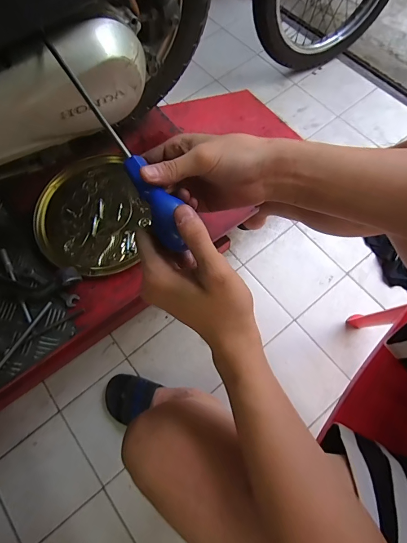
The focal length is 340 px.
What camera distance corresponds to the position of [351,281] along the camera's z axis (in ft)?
3.045

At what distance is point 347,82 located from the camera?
1.169 m

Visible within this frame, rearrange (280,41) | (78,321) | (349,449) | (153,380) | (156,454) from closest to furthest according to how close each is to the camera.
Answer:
(156,454) → (349,449) → (78,321) → (153,380) → (280,41)

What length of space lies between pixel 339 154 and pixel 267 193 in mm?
69

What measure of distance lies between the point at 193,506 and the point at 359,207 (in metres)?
0.299

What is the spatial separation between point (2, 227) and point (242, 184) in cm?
55.0

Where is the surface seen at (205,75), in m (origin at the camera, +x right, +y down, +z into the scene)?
(0.005, -0.715, 1.202)

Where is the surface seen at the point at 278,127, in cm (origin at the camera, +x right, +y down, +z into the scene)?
(24.1, -46.5, 108.0)

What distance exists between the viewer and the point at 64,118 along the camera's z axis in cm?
40.5

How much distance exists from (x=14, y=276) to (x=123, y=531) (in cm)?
59.9

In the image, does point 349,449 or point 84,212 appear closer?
point 349,449

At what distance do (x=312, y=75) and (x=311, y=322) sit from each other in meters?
0.881

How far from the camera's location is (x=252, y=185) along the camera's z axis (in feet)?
0.997

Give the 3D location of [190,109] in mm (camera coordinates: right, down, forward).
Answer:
(-39, -491, 1004)

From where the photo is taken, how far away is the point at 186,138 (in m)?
0.305

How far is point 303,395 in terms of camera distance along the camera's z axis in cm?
82.3

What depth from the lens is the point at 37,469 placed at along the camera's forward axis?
2.616 feet

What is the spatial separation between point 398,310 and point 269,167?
0.513m

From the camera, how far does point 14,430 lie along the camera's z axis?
2.713 feet

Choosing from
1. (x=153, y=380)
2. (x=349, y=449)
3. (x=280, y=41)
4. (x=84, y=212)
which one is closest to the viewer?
(x=349, y=449)

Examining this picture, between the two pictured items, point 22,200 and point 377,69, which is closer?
point 22,200

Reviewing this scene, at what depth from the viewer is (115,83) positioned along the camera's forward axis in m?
0.405
